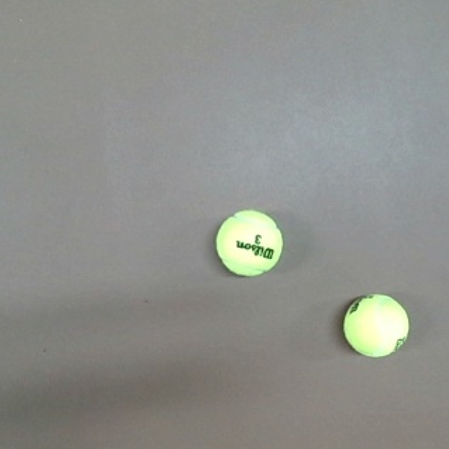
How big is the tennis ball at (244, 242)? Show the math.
True size ~ 6.8 cm
Edges: (216, 242), (282, 242)
Apparent size = 282 - 216 = 66 px
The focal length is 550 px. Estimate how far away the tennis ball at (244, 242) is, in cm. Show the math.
Distance = focal length * true size / apparent size = 550 * 6.8 / 66 = 56.7 cm
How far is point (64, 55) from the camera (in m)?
0.577
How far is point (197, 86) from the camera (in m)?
0.585
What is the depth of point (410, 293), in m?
0.623
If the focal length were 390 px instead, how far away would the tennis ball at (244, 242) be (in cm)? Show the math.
Distance = focal length * true size / apparent size = 390 * 6.8 / 66 = 40.2 cm
